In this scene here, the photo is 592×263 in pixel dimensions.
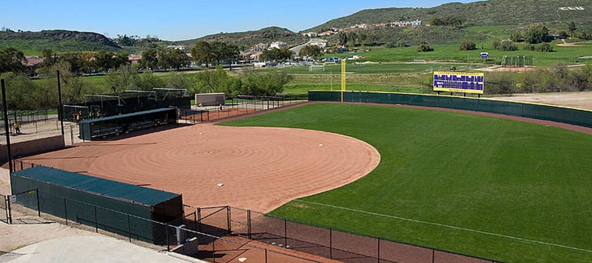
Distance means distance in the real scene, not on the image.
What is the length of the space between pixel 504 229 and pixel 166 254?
1503 centimetres

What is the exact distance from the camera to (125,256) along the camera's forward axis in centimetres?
1784

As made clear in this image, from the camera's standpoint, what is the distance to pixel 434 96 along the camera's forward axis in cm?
6250

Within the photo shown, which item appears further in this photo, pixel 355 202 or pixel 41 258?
pixel 355 202

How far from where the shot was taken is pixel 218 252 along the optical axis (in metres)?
18.5

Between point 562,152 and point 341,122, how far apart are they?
2335 centimetres

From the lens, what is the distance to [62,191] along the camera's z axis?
74.3 feet

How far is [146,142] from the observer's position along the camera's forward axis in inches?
1677

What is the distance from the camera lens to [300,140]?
42594mm

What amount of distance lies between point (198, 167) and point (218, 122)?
21669mm

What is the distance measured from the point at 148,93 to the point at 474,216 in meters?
55.2

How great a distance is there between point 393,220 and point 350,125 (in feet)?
93.7

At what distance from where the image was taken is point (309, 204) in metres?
24.5

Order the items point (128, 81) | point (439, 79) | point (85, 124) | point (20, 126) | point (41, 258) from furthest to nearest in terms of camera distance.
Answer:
1. point (128, 81)
2. point (439, 79)
3. point (20, 126)
4. point (85, 124)
5. point (41, 258)

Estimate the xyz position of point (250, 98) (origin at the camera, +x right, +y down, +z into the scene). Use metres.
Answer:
(-7.71, -5.68, 76.00)

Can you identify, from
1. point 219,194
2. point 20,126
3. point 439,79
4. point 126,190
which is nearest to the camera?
point 126,190

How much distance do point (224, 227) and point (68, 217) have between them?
8.10 m

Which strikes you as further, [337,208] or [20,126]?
[20,126]

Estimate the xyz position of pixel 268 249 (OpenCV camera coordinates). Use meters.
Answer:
(-1.12, 4.85, 18.23)

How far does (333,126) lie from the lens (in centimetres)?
4981

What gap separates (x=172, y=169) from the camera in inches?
1276

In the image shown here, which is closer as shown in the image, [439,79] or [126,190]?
[126,190]

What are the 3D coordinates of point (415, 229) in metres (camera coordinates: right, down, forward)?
(5.54, 4.57, 20.62)
